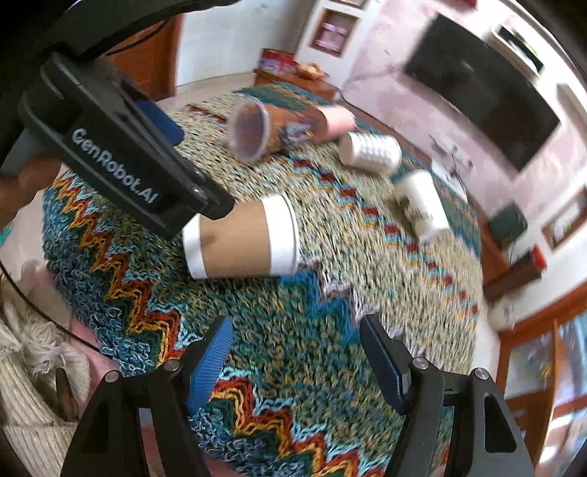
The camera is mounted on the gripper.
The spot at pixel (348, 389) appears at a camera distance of 18cm.
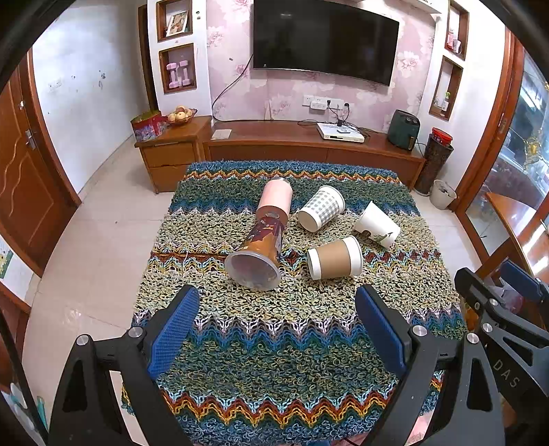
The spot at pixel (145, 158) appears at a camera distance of 129cm.
